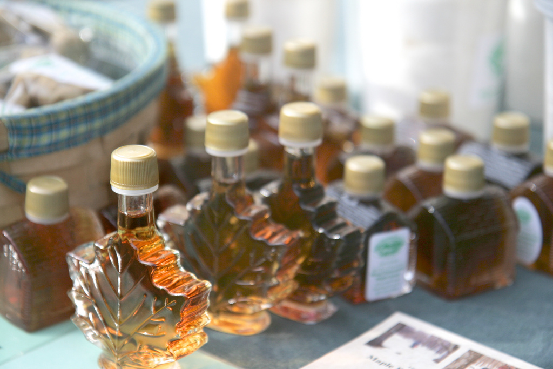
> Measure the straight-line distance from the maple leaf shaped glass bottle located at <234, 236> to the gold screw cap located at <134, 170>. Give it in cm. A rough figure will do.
Approximately 9 cm
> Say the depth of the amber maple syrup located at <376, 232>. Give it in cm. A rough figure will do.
Approximately 58 cm
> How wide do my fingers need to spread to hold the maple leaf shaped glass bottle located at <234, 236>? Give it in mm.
Approximately 66 mm
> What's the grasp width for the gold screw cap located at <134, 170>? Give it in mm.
Approximately 24 mm
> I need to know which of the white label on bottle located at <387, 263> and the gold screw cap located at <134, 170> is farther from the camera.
The white label on bottle
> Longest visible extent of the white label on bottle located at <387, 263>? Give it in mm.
Approximately 43 mm
